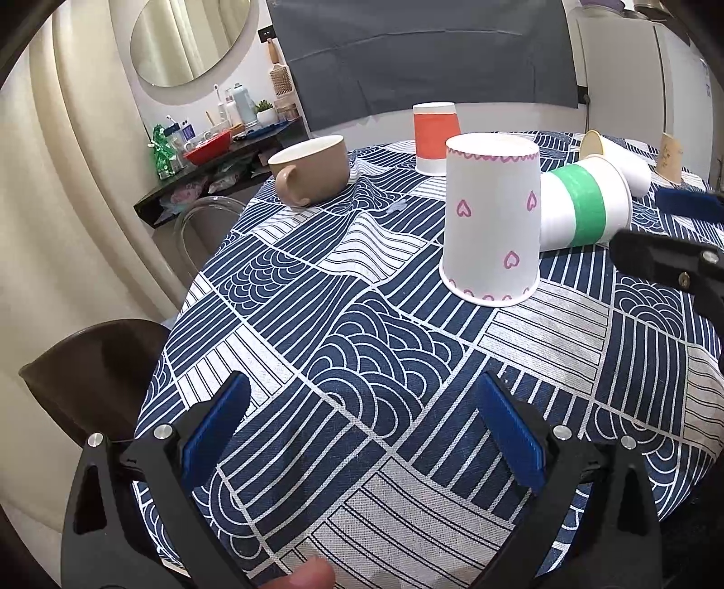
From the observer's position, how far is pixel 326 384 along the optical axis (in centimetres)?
13.3

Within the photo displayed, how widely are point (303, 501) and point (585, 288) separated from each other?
20.5 cm

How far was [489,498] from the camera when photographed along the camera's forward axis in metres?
0.083

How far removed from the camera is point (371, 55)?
68.8 centimetres

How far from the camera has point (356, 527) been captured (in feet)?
0.267

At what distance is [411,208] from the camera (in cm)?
26.4

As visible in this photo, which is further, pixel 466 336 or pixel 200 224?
pixel 200 224

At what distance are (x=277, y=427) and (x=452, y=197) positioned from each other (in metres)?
0.153

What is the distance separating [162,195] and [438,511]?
3.643ft

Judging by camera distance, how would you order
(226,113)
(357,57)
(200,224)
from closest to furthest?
1. (357,57)
2. (226,113)
3. (200,224)

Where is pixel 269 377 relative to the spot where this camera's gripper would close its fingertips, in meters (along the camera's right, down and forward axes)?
(-0.055, 0.014, 0.027)

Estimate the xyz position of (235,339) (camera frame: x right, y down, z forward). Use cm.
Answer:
(-9.1, 3.2, 18.8)

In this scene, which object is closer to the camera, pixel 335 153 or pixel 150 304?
pixel 335 153

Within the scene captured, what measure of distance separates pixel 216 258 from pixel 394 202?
203 mm

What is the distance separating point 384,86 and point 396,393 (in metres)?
1.005

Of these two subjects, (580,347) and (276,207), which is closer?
(580,347)

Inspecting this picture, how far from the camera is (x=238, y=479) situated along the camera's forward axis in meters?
0.109

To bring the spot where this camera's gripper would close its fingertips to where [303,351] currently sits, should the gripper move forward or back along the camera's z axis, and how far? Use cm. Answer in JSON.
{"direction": "forward", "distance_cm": 3.4}

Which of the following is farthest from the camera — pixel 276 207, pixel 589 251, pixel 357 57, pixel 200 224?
pixel 200 224

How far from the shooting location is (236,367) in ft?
0.553

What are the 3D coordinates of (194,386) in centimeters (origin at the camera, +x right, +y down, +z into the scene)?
(-11.5, 6.3, 16.3)

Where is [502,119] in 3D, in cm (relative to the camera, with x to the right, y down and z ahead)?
(54.1, -67.2, 81.6)

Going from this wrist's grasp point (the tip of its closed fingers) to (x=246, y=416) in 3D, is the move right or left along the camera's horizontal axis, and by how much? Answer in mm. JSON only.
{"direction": "left", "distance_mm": 65}

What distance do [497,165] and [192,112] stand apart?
3.774 feet

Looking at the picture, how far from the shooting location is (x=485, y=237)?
0.134 meters

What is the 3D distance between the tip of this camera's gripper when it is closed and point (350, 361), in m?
0.010

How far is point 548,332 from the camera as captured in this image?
5.22 inches
